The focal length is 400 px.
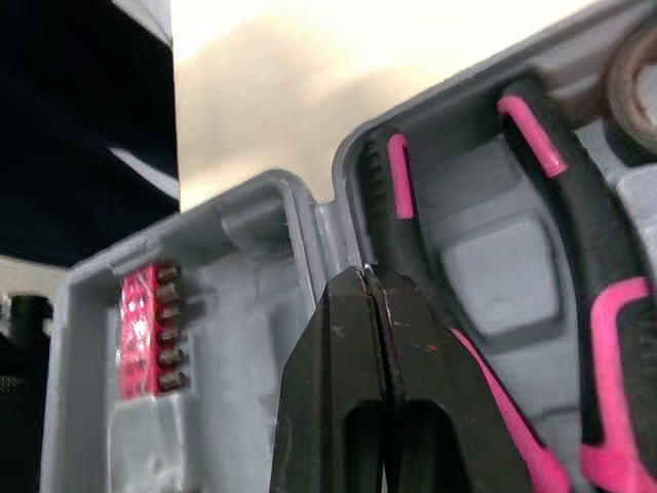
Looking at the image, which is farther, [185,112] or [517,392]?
[185,112]

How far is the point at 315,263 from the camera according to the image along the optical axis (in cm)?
11.2

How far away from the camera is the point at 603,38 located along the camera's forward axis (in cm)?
9.7

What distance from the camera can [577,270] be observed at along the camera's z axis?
3.42 inches

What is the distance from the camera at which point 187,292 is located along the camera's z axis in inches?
5.73

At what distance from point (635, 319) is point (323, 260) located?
0.234ft

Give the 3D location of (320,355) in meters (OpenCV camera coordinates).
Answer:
(-0.001, 0.017, 0.063)

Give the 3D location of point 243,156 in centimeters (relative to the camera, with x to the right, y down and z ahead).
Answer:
(-3.4, -3.6, 16.1)

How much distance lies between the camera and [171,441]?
0.401 ft

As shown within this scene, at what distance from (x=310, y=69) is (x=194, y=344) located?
4.46 inches

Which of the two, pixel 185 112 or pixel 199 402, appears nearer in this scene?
pixel 199 402

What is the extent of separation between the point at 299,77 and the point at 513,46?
0.279 feet

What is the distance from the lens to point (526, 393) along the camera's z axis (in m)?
0.090

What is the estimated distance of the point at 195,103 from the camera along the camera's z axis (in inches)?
7.41

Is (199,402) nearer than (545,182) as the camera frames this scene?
No

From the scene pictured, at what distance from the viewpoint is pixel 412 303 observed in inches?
3.11

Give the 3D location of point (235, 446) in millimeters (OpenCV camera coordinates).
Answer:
(-27, 59, 118)

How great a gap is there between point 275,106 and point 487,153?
0.089m

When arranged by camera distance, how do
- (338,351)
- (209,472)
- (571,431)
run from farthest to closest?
(209,472), (571,431), (338,351)

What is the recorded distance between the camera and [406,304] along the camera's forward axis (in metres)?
0.077

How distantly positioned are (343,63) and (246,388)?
0.121m

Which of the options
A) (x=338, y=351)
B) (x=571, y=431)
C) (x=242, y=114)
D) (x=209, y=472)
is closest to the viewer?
(x=338, y=351)

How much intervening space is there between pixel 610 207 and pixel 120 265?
154mm
